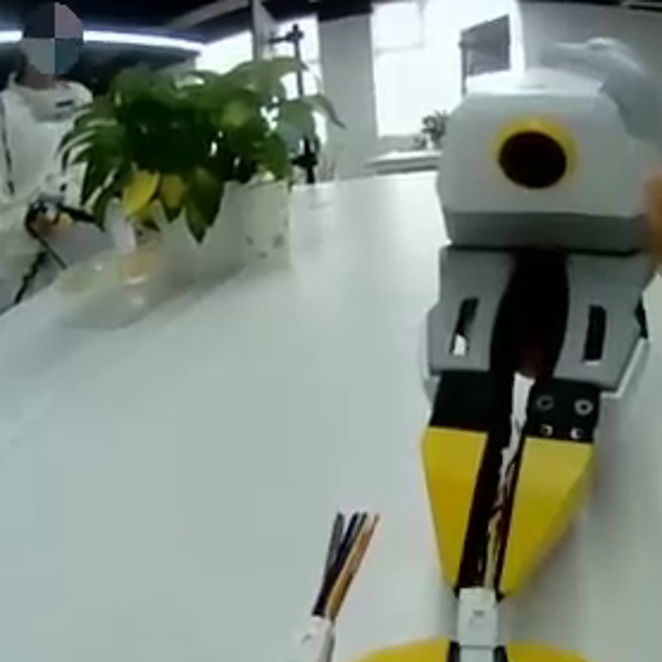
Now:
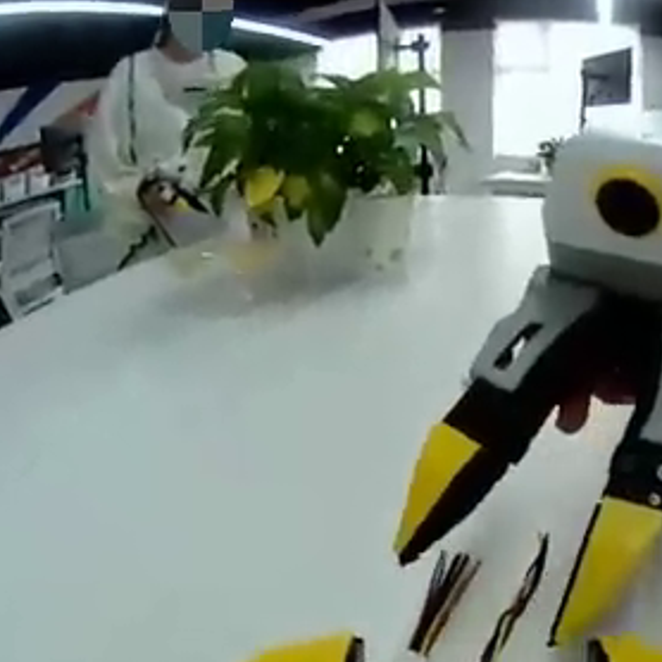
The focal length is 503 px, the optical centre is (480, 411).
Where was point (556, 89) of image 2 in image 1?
[435, 64]
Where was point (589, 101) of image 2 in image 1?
[469, 71]
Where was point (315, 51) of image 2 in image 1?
[192, 56]
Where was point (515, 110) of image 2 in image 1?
[396, 90]
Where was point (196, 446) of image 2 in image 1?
[96, 456]
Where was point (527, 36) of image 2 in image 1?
[404, 16]
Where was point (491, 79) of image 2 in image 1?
[371, 63]
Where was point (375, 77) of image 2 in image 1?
[244, 67]
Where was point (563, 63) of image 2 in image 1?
[440, 38]
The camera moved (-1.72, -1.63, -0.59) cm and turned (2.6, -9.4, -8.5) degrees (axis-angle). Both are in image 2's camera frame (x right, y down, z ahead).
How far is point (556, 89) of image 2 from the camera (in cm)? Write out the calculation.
Same point in image 1: (435, 64)
Lens distortion: too large to triangulate
Depth ≈ 454.7 cm
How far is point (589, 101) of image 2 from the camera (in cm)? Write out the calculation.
Same point in image 1: (469, 71)
Lens distortion: too large to triangulate
Depth ≈ 253.9 cm
